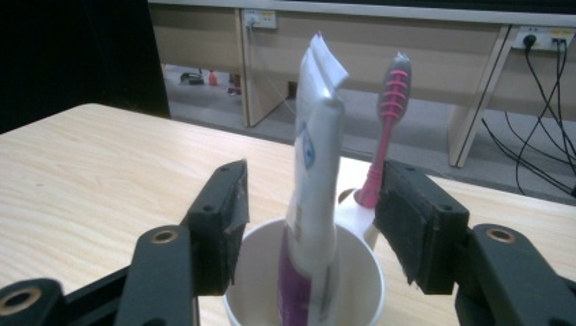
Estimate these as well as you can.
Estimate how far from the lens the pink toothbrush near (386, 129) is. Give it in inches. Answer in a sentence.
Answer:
It's 5.4 in away.
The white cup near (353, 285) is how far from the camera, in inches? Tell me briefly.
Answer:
Somewhere near 6.3 in.
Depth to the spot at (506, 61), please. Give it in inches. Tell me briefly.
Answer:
Roughly 47.3 in from the viewpoint.
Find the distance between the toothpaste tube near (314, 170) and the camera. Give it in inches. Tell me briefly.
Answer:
3.1 in or so.
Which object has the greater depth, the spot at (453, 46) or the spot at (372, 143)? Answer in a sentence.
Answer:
That would be the spot at (372, 143).
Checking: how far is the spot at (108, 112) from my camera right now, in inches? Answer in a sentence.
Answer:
The camera is 20.8 in from the spot at (108, 112).
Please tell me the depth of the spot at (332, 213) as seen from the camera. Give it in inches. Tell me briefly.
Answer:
About 3.6 in from the camera.
